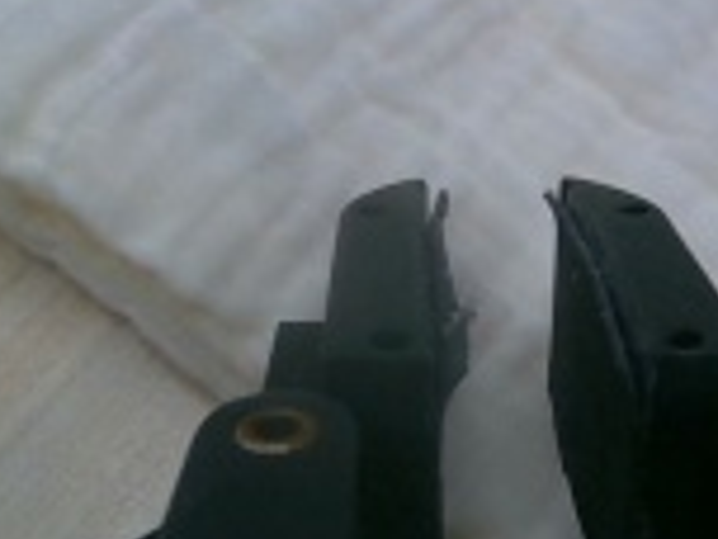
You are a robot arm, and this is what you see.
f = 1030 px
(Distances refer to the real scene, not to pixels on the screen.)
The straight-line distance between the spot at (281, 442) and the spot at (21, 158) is 5.2 cm.
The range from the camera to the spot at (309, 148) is 11.7 cm.
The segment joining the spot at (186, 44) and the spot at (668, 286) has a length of 6.7 cm.
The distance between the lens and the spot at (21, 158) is 10.6 cm.
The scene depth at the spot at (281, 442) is 7.0 cm.
